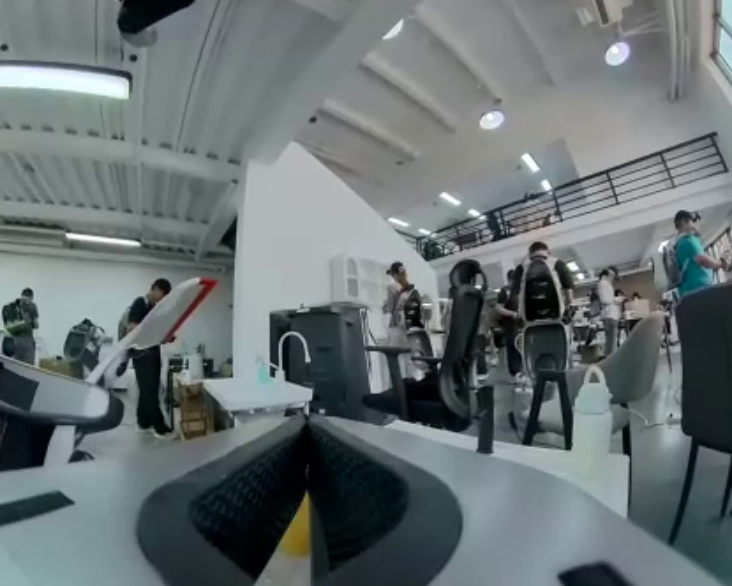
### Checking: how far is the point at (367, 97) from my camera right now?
Measured from the camera, the point at (367, 97) is 508 cm away.

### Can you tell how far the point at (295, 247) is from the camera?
Along the camera's viewing axis, the point at (295, 247) is 302 cm out.

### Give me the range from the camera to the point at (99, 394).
The camera sees the point at (99, 394) at a depth of 11 cm.

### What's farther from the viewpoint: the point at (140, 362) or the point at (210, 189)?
Comparing how far the point at (140, 362) and the point at (210, 189) are from the camera, the farther is the point at (210, 189).

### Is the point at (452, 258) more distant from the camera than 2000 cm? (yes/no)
No.

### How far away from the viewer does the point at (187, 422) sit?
In camera coordinates, the point at (187, 422) has a depth of 198 cm.

